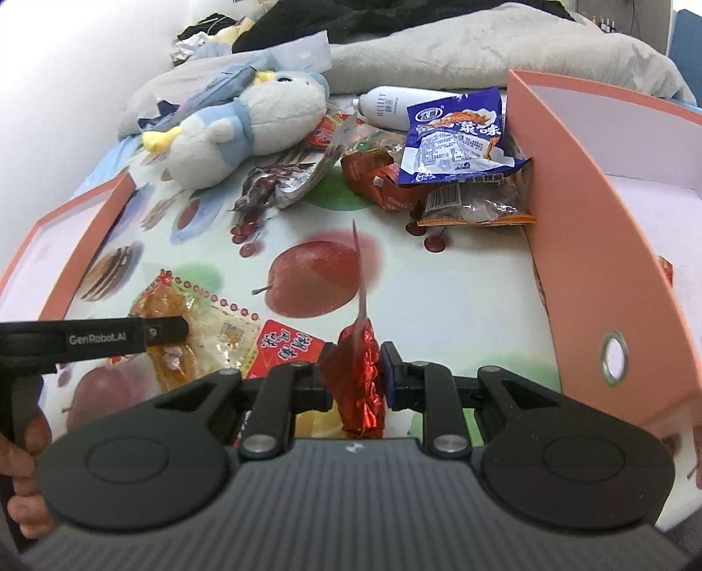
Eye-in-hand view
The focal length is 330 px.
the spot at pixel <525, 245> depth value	25.6 cm
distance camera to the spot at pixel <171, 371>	18.9 cm
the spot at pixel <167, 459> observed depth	4.5 cm
